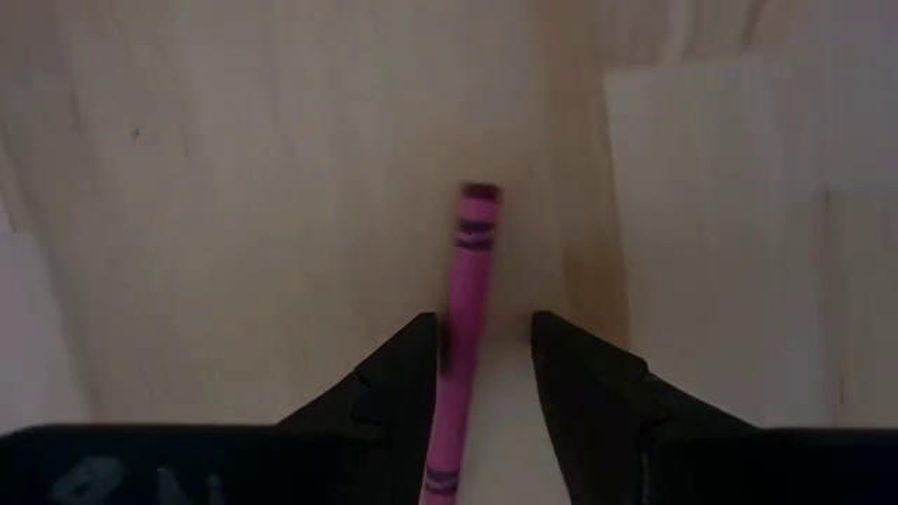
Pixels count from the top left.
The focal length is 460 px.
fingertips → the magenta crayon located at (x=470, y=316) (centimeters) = 0.9
